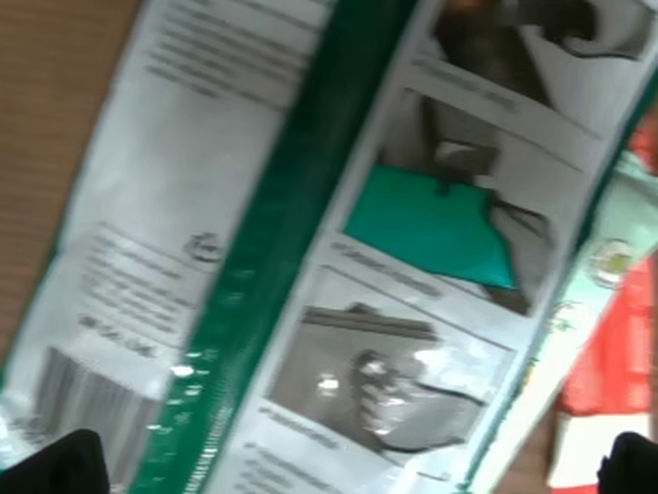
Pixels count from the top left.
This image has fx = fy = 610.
<question>Do we move right or left to line up with the barcode?</question>
<answer>left</answer>
<question>How far does the TCP still need to travel forward to reach the level of the barcode? Use centimeters.</question>
<answer>roughly 6 cm</answer>
